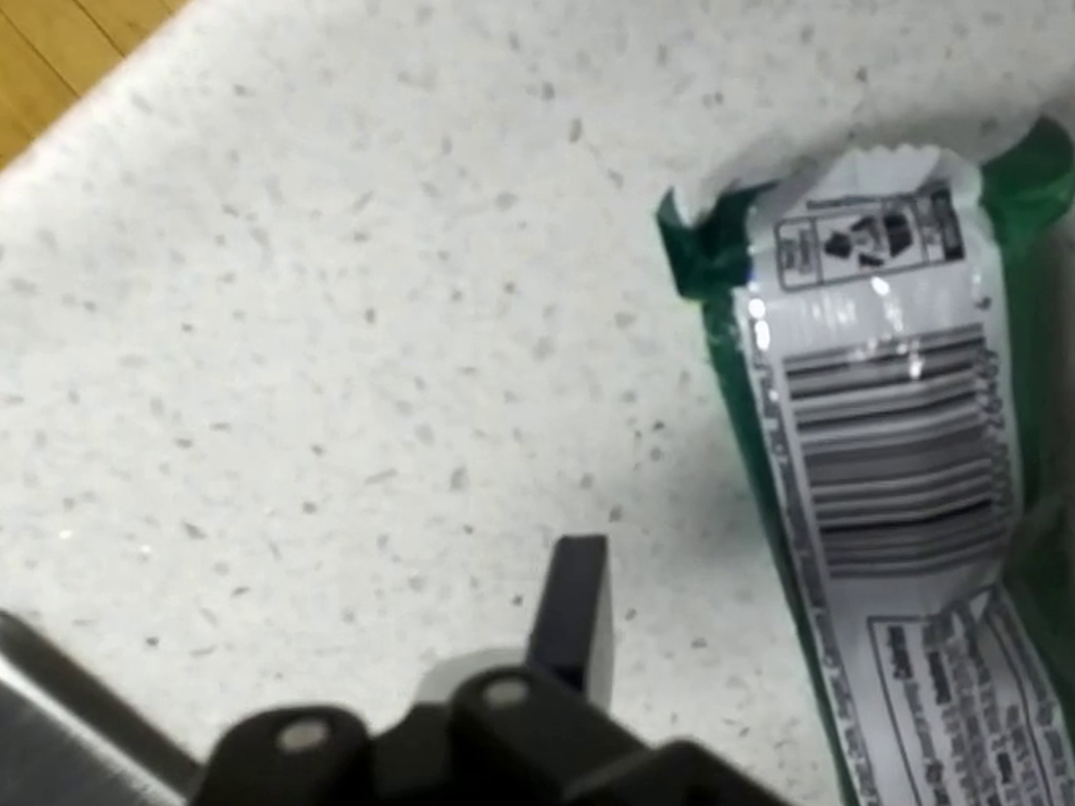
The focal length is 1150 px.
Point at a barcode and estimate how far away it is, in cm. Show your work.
Position in the image: (895, 406)
Edges: (886, 343), (925, 572)
Span in pixels = sqrt((925 - 886)^2 + (572 - 343)^2) = 232 px
Actual span ≈ 3.1 cm
Depth = focal length * actual span / span in pixels = 1150 * 3.1 / 232 = 15.4 cm
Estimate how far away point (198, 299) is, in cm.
16.8
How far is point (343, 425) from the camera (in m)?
0.176
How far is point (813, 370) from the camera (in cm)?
14.3
